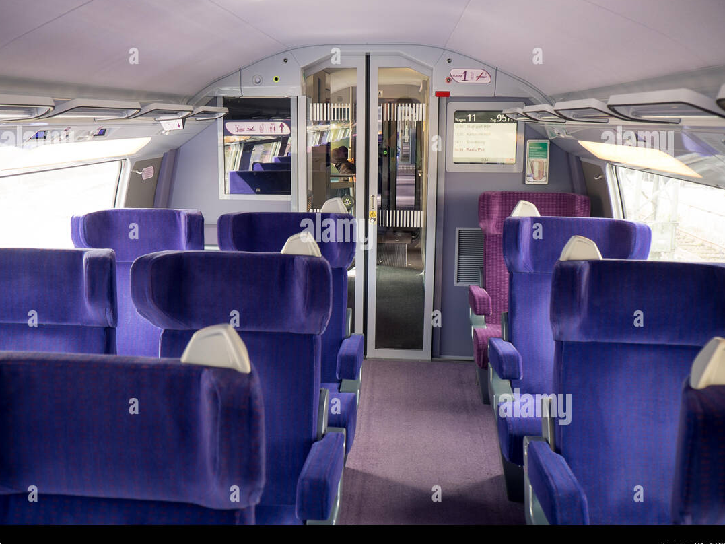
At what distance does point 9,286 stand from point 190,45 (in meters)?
1.95

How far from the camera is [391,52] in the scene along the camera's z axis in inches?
228

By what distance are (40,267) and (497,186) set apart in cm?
438

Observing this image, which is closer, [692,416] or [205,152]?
[692,416]

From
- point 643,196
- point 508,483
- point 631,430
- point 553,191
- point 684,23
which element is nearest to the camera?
point 684,23

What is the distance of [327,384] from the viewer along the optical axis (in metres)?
3.91

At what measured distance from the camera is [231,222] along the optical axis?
12.3 ft

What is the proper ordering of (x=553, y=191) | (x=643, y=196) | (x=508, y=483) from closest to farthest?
(x=508, y=483)
(x=643, y=196)
(x=553, y=191)

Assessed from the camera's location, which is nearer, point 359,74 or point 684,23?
point 684,23

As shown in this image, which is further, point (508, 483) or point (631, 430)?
point (508, 483)

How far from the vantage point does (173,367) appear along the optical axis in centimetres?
134

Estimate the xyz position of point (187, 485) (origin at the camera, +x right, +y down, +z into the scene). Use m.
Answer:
(-0.39, 0.47, 1.37)

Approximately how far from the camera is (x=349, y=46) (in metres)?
5.77

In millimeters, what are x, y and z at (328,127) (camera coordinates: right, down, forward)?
(-333, -1392, 6027)

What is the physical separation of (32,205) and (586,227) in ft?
12.1

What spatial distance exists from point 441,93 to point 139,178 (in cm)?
284

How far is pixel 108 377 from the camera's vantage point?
4.39 feet

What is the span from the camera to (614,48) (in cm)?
278

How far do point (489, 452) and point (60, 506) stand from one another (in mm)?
3480

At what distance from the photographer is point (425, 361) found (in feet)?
20.6

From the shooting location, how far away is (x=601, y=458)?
2507 millimetres

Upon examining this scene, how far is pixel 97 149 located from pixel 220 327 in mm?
3588
